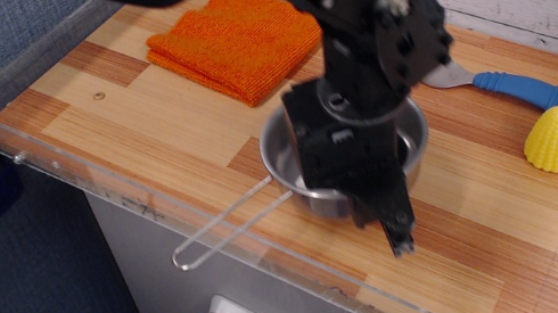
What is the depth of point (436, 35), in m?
0.277
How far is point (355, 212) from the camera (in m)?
0.354
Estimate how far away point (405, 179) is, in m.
0.346
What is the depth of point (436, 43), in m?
0.282
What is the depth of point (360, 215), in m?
0.355
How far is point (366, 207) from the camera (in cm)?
35.0
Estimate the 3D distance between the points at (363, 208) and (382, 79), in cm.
9.2
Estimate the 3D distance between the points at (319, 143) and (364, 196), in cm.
3.9
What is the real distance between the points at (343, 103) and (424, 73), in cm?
3.8
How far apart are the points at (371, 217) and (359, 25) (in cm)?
17.0
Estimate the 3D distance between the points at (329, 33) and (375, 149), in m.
0.069
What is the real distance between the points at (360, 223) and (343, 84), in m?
0.102
